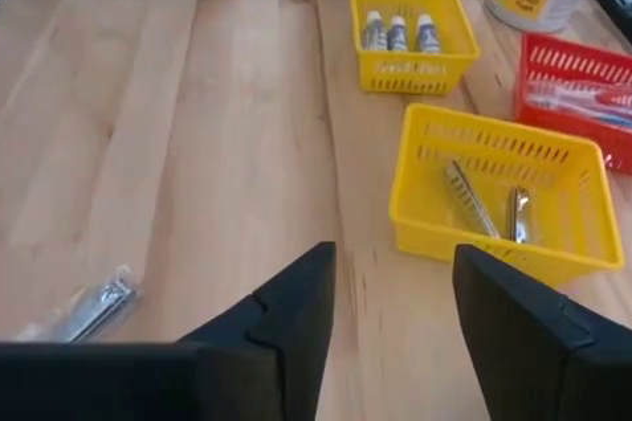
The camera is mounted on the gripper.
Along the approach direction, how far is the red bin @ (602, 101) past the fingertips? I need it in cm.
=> Around 29.8 cm.
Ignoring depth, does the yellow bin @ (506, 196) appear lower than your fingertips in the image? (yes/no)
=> No.
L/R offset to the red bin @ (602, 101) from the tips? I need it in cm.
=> Right: 20.7 cm.
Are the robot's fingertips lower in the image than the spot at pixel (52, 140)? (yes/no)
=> Yes.
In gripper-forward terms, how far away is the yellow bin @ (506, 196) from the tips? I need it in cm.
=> Around 23.8 cm.
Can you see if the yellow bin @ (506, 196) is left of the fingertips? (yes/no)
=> No.
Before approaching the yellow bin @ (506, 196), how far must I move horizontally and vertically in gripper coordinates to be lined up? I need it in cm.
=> Right: 10.9 cm; down: 8.0 cm.
